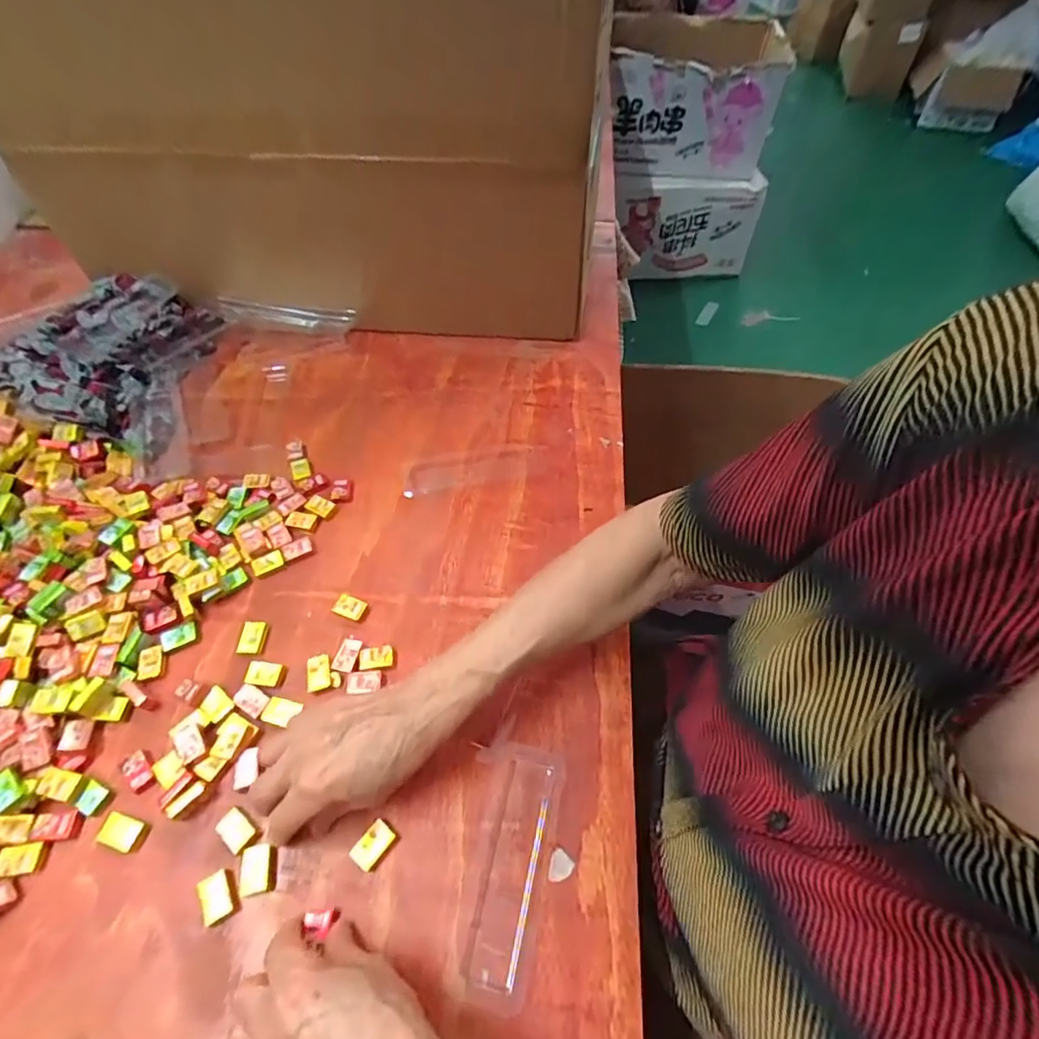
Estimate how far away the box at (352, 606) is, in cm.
44.6
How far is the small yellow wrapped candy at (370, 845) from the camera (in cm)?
35.1
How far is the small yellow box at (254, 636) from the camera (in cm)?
43.3
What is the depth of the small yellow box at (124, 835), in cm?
35.7
